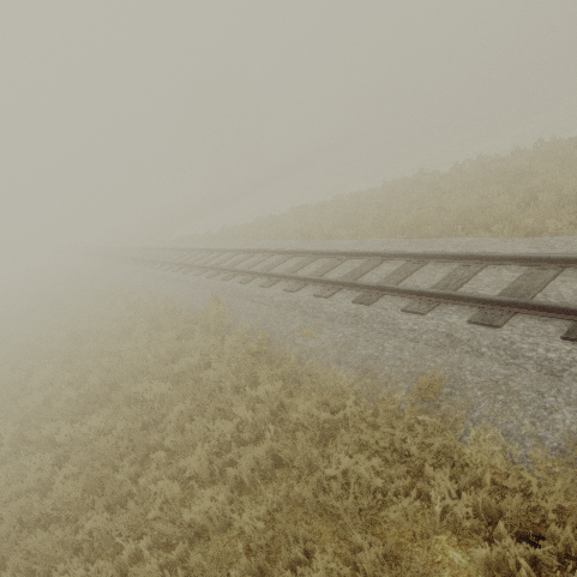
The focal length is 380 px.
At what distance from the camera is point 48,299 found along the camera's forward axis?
77.0 feet

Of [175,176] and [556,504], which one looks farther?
[175,176]

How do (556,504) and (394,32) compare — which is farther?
(394,32)

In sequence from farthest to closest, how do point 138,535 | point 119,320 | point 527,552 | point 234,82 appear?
point 234,82 → point 119,320 → point 138,535 → point 527,552

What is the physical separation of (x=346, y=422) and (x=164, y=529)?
2969 mm

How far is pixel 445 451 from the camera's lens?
4.54 metres

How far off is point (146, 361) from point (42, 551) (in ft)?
18.8

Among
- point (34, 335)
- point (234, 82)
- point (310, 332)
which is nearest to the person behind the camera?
point (310, 332)

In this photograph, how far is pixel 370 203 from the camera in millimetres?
17423

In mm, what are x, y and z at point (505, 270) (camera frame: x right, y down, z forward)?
(3900, -289, 7380)

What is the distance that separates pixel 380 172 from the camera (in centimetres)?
2969

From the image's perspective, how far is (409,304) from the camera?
721cm

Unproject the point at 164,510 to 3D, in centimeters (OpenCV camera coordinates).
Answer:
(-168, 301, 485)

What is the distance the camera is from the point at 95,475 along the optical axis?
567 cm

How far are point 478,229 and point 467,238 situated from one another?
1162mm

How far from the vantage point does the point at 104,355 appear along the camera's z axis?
36.3 ft

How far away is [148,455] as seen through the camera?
640 cm

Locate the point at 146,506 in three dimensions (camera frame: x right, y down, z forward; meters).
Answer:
(-2.00, 3.09, 5.04)

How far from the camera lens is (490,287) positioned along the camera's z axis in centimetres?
699

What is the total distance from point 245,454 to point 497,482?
3168 mm

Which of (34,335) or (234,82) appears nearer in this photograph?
(34,335)
